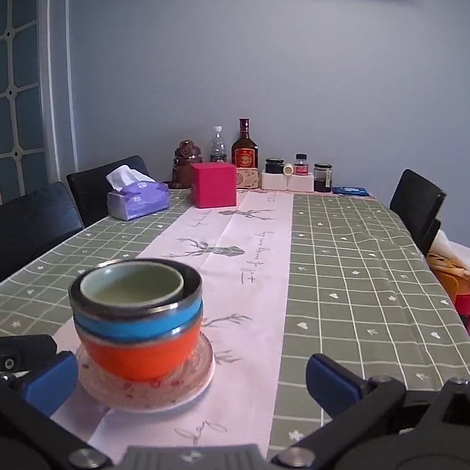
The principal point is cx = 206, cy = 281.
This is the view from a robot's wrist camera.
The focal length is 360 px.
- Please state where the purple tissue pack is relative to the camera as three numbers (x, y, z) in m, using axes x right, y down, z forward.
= -0.141, -0.192, 0.926
